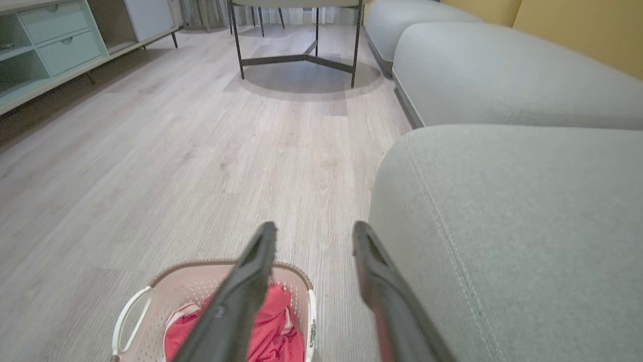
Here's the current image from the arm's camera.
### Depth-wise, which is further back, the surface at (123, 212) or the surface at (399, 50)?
the surface at (399, 50)

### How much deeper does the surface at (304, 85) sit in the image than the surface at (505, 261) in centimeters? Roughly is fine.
about 140 cm

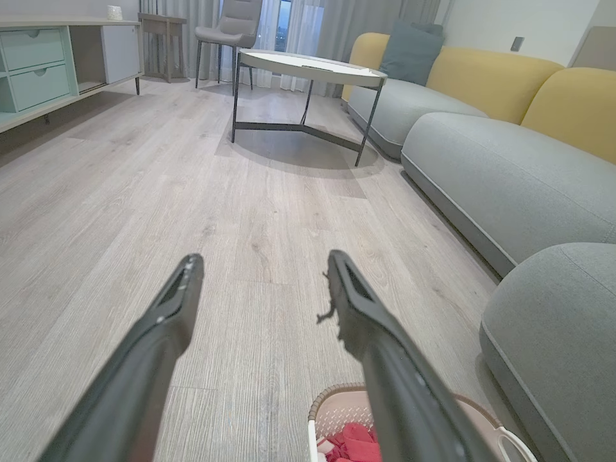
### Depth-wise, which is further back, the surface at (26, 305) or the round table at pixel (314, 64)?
the round table at pixel (314, 64)

